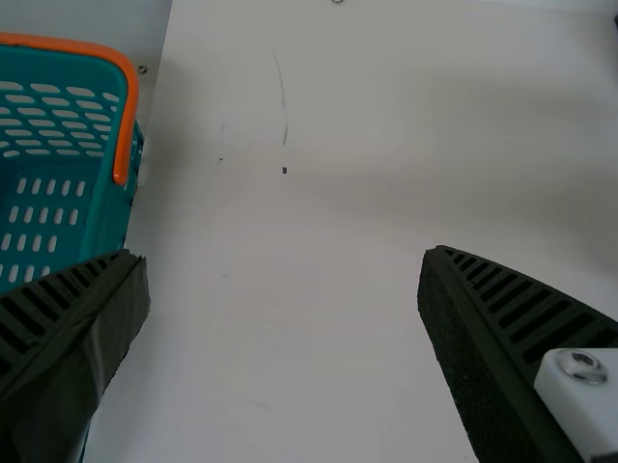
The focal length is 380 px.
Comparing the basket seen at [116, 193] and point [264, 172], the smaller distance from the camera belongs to the basket seen at [116, 193].
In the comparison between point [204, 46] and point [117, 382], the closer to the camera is point [117, 382].
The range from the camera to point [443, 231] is 33.7cm.
